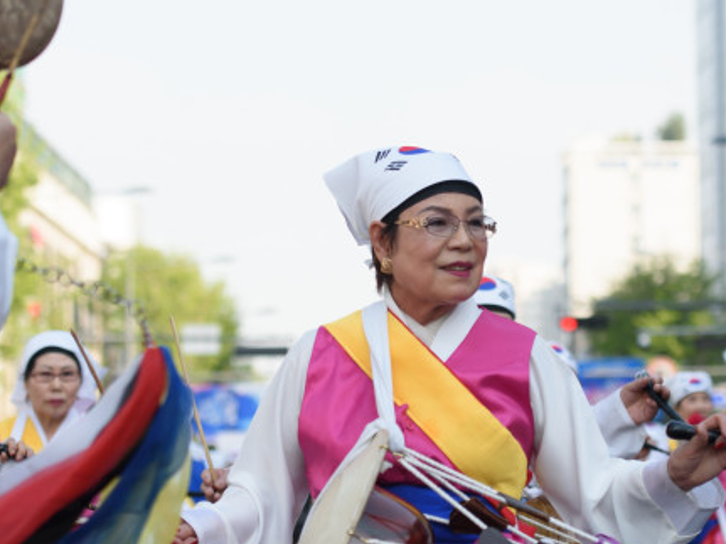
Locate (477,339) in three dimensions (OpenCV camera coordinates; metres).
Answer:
(0.29, 0.17, 5.16)

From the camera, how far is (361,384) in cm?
506

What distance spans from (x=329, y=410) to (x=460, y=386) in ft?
1.10

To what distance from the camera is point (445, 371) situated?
503cm

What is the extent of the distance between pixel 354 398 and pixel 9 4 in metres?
1.70

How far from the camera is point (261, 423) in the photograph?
521cm

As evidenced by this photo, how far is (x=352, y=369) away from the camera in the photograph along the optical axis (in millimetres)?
5101

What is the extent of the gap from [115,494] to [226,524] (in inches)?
52.0

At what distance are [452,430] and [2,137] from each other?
5.82 feet

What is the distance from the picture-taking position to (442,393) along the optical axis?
4988mm

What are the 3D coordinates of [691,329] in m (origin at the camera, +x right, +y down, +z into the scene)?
(12.95, 2.25, 78.90)

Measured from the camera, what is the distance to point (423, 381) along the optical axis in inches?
197

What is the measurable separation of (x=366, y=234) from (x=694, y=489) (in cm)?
117

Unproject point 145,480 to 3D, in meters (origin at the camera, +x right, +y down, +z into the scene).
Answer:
(-0.39, 0.37, 3.60)

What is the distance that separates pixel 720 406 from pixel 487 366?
8923 mm

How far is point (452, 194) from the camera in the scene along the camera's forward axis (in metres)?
5.29

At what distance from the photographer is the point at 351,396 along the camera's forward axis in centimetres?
504

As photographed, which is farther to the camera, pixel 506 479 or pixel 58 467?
pixel 506 479

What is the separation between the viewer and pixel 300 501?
5.22m
